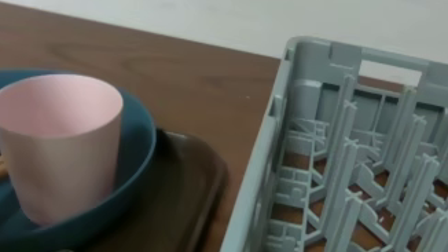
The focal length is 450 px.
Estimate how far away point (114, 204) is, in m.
0.278
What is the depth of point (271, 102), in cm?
28.5
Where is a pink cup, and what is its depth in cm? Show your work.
Location: (54, 112)
Endpoints: (43, 76), (91, 208)
Size in the image = √((91 - 43)² + (208 - 76)²) = 140 px
Physical size ≈ 9.3 cm
Distance from the camera = focal length · physical size / size in the image = 450 · 9.3 / 140 = 29.9 cm
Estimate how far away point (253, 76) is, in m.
0.553
